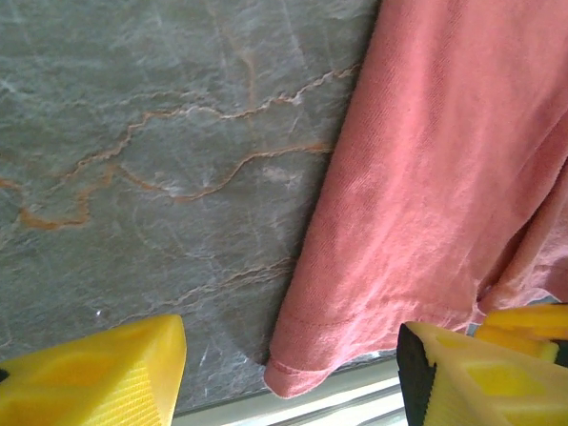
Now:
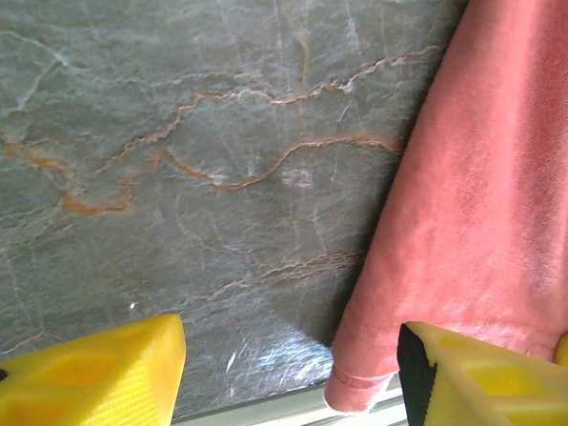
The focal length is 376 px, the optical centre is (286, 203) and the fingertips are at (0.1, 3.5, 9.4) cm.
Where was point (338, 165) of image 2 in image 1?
[294, 173]
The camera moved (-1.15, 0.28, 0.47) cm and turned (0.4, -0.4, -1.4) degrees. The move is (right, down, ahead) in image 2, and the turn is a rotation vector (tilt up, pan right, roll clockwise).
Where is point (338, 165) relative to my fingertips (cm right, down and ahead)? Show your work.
Same point in image 1: (294, 173)
Lens distortion: small
Without the rotation = (294, 173) rotated by (-0.4, 0.4, 1.4) degrees = (297, 176)
Shift in x = 297 - 338 = -41 px
Pixels from centre = 297 - 286 = 11 px
Depth = (focal length · move right - pixels from centre · move ahead) / shift = (376 · (-1.15) - 11 · 0.47) / (-41) = (-432.4 - 5.17) / (-41) = -437.57 / (-41) = 10.7 cm
Right of the camera = (x - centre x) · depth / focal length = (338 - 286) · 10.7 / 376 = 1.5 cm
Down from the camera = (y - centre y) · depth / focal length = (165 - 203) · 10.7 / 376 = -1.1 cm
Offset = (right, down, depth) - fingertips = (1.5, -1.1, 10.7) - (0.1, 3.5, 9.4) = (1.4, -4.6, 1.3) cm
Would the fingertips close on that exact spot? no
